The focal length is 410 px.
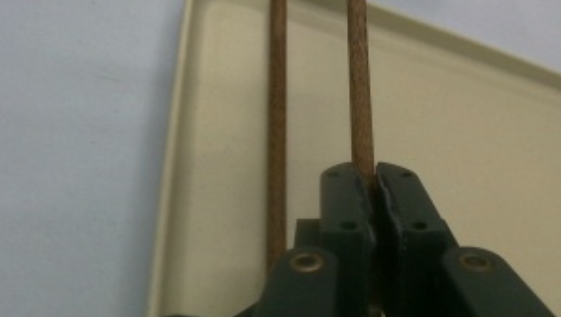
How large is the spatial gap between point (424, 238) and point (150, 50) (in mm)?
135

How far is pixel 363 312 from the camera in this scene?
0.245ft

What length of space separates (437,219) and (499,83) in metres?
0.214

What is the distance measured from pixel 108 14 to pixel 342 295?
149 mm

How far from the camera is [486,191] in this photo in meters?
0.195

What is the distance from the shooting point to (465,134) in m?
0.211

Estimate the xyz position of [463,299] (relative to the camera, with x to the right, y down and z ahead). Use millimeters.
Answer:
(28, 21, 59)

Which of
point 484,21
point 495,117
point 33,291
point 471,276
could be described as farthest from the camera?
point 484,21

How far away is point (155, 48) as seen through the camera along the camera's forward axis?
0.169 meters

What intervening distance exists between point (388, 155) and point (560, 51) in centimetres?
25.1

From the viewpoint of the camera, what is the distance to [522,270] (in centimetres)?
17.7

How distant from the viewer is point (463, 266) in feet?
0.216

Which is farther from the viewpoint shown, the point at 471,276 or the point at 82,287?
the point at 82,287

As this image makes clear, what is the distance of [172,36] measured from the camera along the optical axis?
0.176 meters

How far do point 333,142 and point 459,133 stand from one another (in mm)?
82

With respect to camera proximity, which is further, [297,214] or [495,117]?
[495,117]

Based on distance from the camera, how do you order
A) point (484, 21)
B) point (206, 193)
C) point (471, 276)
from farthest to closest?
1. point (484, 21)
2. point (206, 193)
3. point (471, 276)

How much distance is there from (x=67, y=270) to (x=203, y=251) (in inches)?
1.45

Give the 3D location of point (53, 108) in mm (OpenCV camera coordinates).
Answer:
(-73, -16, 142)

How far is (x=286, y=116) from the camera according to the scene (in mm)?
169

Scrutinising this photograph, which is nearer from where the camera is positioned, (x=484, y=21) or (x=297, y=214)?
(x=297, y=214)

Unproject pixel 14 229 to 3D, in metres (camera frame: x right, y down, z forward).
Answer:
(-0.073, 0.020, 0.120)

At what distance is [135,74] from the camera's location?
0.159 metres
